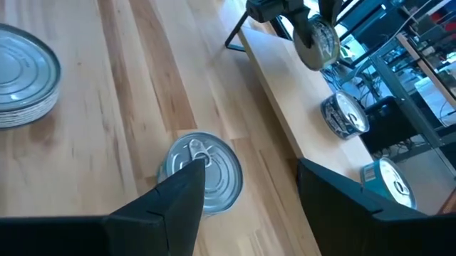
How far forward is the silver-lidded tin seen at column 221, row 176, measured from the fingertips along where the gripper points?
Roughly 0.111 m ahead of the tips.
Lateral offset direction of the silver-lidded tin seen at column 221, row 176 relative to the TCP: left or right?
Should be left.
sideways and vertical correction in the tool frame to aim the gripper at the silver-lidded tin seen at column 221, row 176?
Shift 0.022 m left and 0.075 m down.
